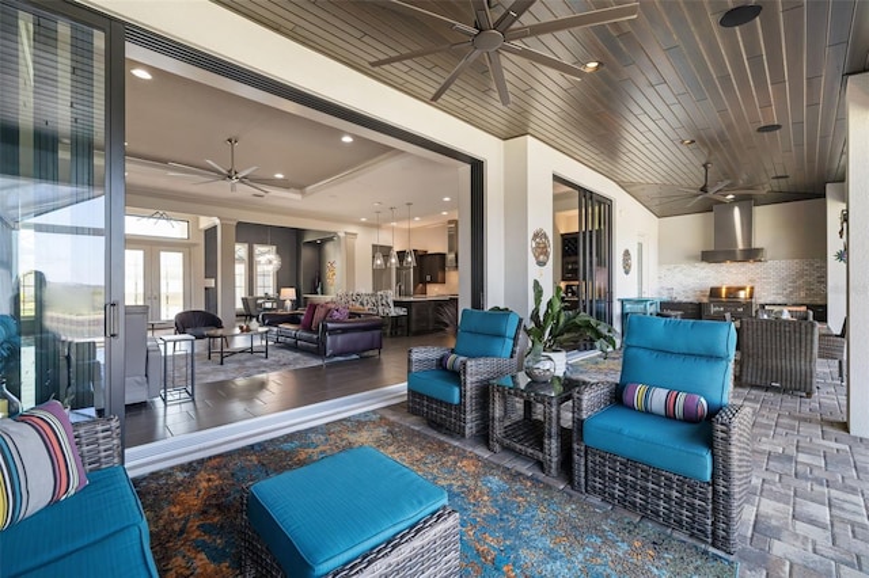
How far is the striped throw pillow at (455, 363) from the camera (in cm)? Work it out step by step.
Endpoints: (441, 358), (463, 366)
Actual size ≈ 20.6 cm
Size in pixels = sqrt((463 - 441)^2 + (366 - 358)^2) = 23 px
Focal length ≈ 390 px
Depth = focal length * actual size / size in pixels = 390 * 20.6 / 23 = 349.3 cm
